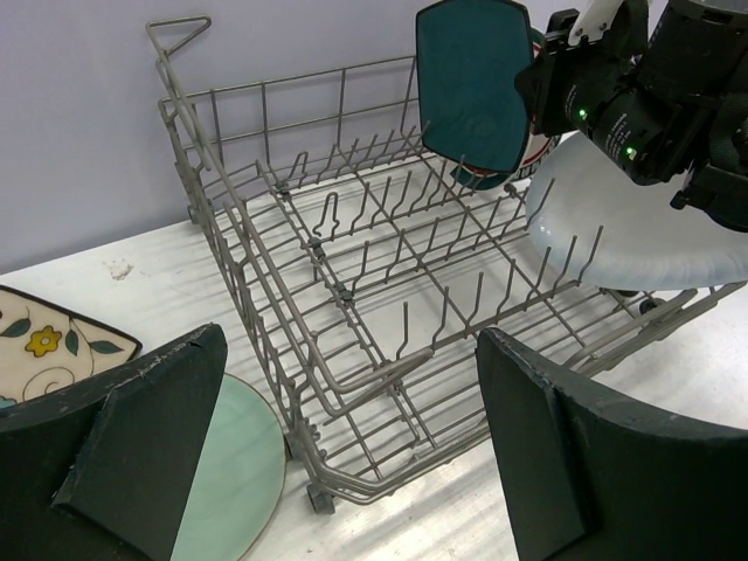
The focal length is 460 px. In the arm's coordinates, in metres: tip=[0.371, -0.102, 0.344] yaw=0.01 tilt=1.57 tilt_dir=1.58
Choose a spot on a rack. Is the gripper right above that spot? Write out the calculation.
Rack: at (369, 265)
Going straight down, the gripper lands at: (322, 539)
Offset right in the image ~ 0.041 m
Offset up in the image ~ 0.307 m
Image right, in the arm's axes = (cos(yaw), sin(yaw)) = (cos(0.01), sin(0.01)) = (1.000, 0.010)
Image up, in the arm's axes = (-sin(yaw), cos(yaw)) = (-0.010, 1.000)
Move = offset right * image right + offset up * image up = 0.041 * (1.000, 0.010) + 0.307 * (-0.010, 1.000) = (0.038, 0.307) m
New position = tip + move = (0.371, -0.102) + (0.038, 0.307) = (0.409, 0.205) m
Distance to move = sqrt(0.038**2 + 0.307**2) = 0.309 m
Lined up (within 0.02 m)? 0.309 >= 0.02, so no
